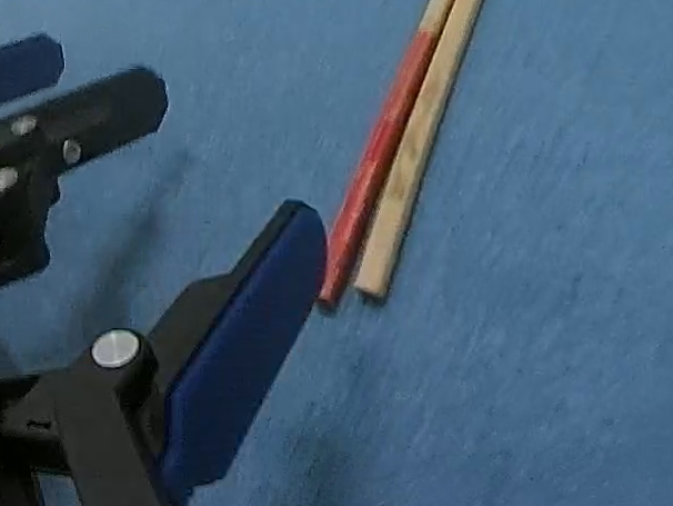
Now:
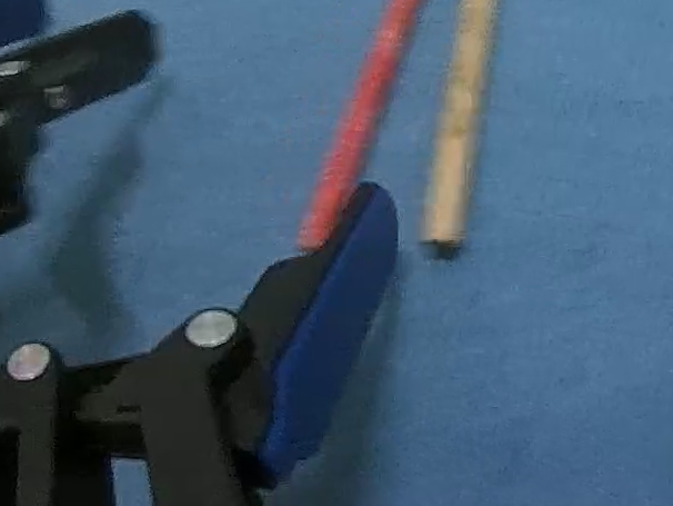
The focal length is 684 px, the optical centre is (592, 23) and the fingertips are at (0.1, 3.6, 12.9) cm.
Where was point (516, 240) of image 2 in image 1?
[507, 287]
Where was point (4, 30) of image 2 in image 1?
[20, 85]
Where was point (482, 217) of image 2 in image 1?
[477, 267]
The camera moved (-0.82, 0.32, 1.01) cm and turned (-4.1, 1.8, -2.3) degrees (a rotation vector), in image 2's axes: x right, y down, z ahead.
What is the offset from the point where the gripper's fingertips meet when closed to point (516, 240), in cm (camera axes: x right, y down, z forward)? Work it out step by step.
In image 1: (507, 287)
Lens distortion: too large to triangulate
Estimated depth ≈ 12.6 cm
Right of the camera ≈ -1.4 cm
Down from the camera ≈ 4.2 cm
From the fingertips = (right, down, depth) - fingertips = (-1.4, 4.2, 12.6) - (0.1, 3.6, 12.9) = (-1.5, 0.6, -0.3) cm
Between the fingers? yes
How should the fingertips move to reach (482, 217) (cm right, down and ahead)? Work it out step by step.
In image 1: (477, 267)
Lens distortion: too large to triangulate
Estimated depth ≈ 12.9 cm
Right of the camera = (x - centre x) * depth / focal length = (482 - 592) * 12.9 / 684 = -2.1 cm
Down from the camera = (y - centre y) * depth / focal length = (217 - 23) * 12.9 / 684 = 3.7 cm
From the fingertips = (right, down, depth) - fingertips = (-2.1, 3.7, 12.9) - (0.1, 3.6, 12.9) = (-2.2, 0.1, 0.0) cm
Between the fingers? maybe
